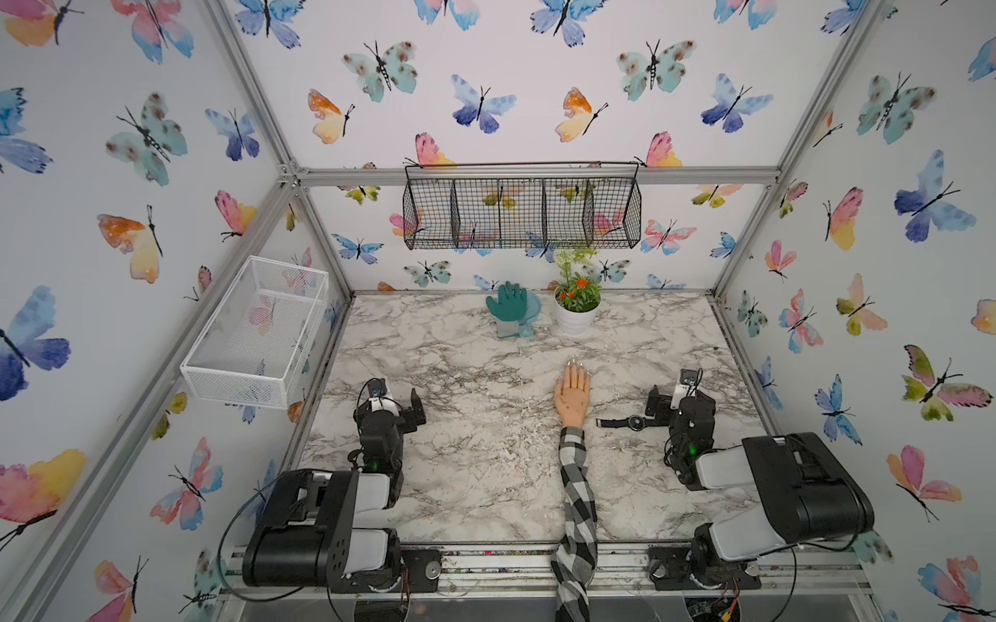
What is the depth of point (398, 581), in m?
0.733
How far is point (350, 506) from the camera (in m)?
0.477
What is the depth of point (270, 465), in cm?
90.4
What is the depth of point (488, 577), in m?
0.750
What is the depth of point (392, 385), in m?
1.027
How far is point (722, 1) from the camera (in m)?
0.718
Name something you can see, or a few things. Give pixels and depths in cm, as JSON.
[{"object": "checkered sleeve forearm", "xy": [574, 559], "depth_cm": 70.6}, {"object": "potted plant white pot", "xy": [577, 300], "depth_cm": 102.7}]
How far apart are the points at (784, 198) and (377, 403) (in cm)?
107.4
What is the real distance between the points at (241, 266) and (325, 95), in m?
0.414
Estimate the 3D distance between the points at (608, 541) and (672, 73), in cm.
97.3
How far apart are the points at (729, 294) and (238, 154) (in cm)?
134.1
